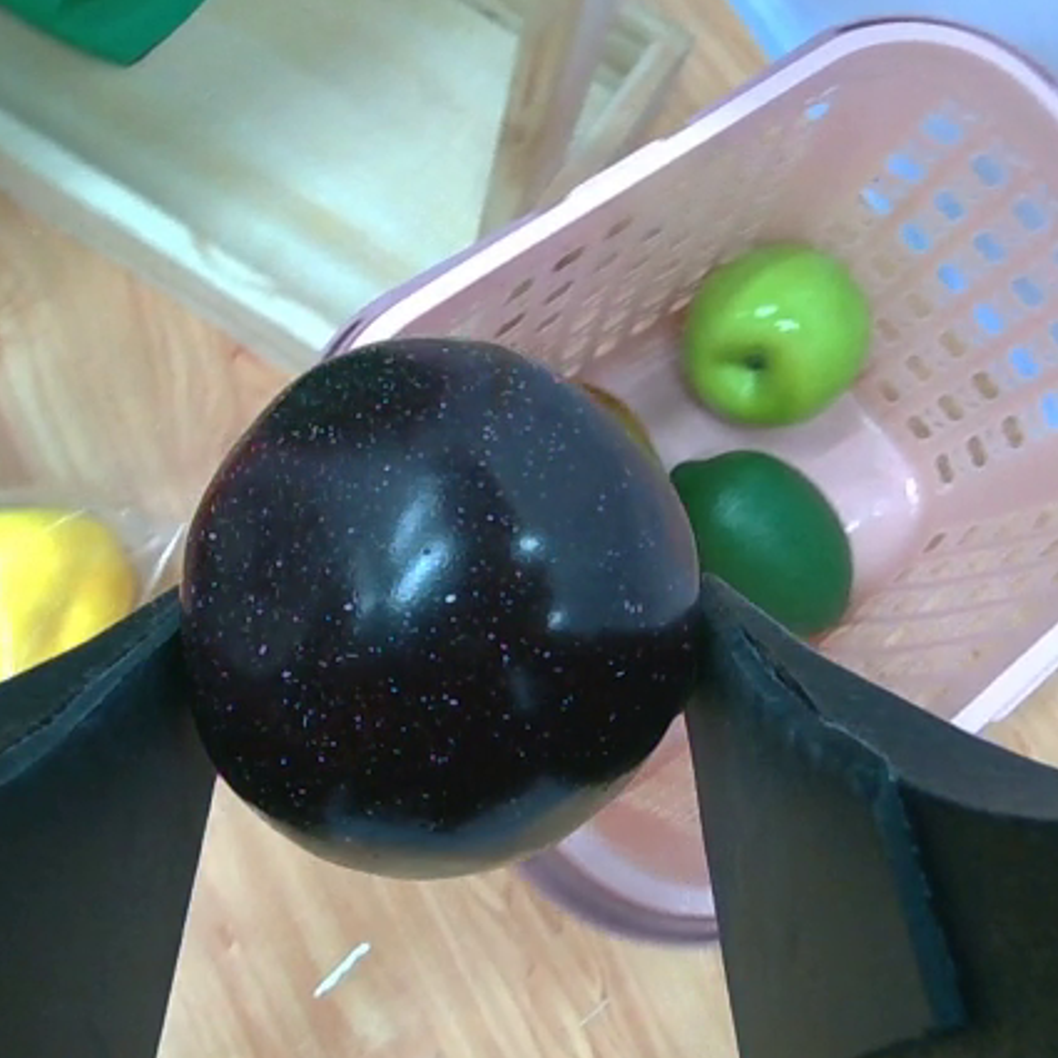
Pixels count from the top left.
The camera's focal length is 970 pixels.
est. distance the yellow fruit at (16,583) to the dark purple fruit at (441,563) (centimetres) = 29.3
